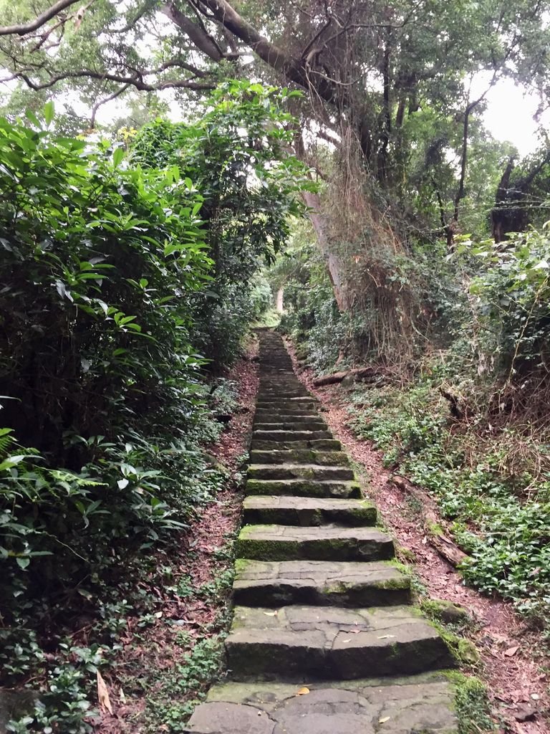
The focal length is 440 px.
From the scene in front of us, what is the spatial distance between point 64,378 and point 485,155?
11.3m

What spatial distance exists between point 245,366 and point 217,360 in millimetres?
2695

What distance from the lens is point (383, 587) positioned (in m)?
3.20

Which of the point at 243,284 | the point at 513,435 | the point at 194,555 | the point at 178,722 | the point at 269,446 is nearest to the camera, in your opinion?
the point at 178,722

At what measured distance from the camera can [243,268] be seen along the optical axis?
6.56m

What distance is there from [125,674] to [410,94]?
1085cm

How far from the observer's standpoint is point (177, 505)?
12.2 ft

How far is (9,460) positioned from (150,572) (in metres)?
1.66

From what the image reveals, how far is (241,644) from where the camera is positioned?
2680mm

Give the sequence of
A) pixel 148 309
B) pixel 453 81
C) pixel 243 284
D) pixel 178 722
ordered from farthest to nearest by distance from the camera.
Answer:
1. pixel 453 81
2. pixel 243 284
3. pixel 148 309
4. pixel 178 722

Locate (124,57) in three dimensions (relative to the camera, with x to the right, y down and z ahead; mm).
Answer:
(-3565, -7343, 10438)

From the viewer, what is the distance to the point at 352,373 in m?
8.55

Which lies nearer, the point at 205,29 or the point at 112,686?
the point at 112,686

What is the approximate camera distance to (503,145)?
34.4ft

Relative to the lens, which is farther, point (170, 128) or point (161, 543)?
point (170, 128)

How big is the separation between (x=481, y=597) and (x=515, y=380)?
2605 mm

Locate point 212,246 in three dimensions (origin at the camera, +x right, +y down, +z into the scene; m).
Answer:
(-0.83, -1.60, 5.84)

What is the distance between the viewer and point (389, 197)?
29.0 feet

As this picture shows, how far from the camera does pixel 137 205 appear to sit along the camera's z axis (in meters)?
3.04

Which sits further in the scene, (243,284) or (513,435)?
(243,284)

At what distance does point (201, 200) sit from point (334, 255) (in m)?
5.19

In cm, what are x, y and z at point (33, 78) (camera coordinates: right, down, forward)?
(-557, -664, 1012)

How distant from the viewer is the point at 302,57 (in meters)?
8.23
